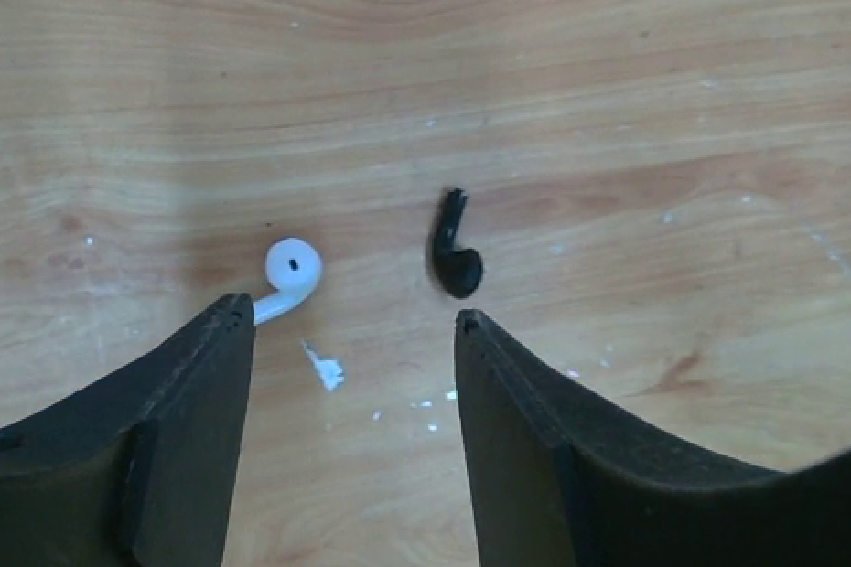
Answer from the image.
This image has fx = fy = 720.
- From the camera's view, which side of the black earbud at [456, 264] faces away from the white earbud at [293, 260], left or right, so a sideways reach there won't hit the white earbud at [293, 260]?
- Right
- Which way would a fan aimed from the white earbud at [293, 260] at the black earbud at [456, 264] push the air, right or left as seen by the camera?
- Right
